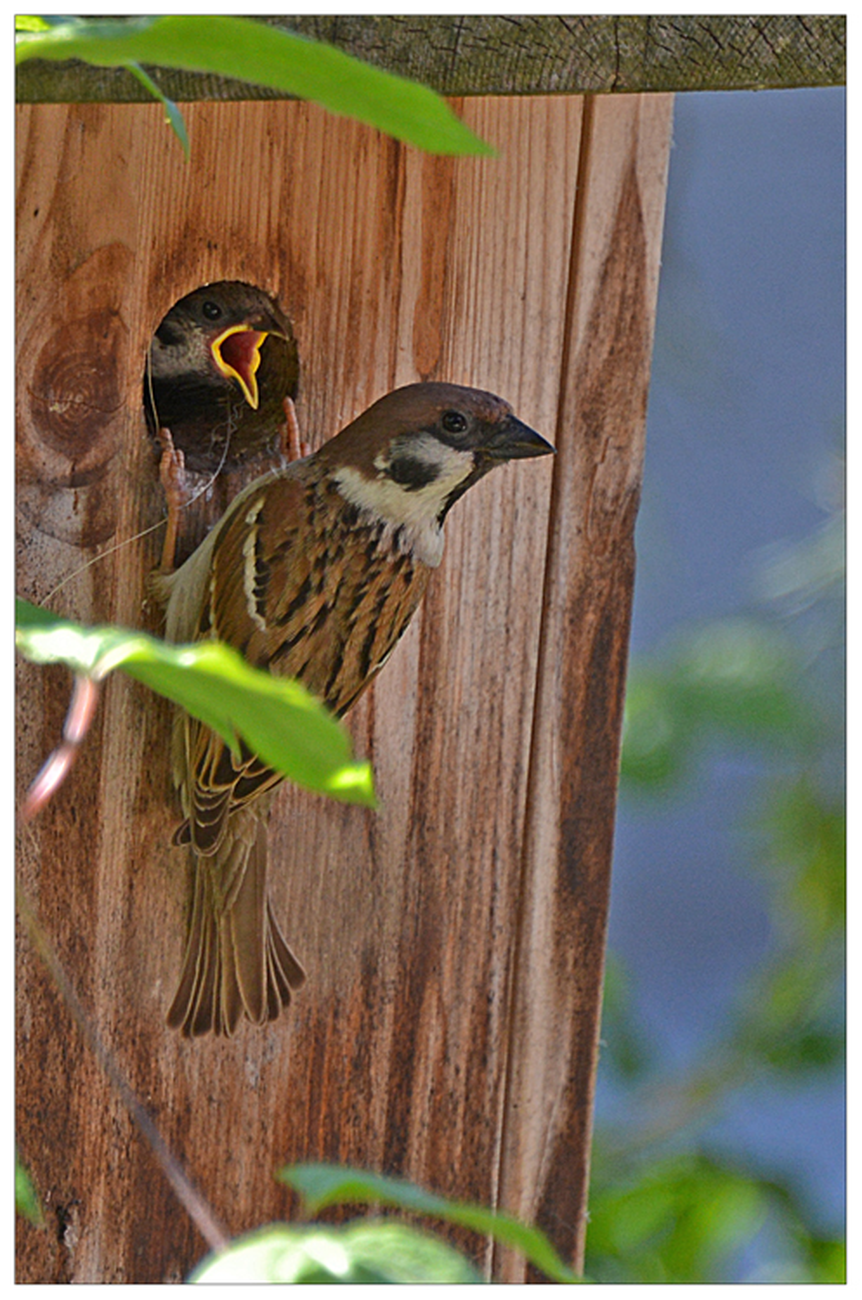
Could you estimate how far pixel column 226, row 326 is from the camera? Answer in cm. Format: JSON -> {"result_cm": 49.7}
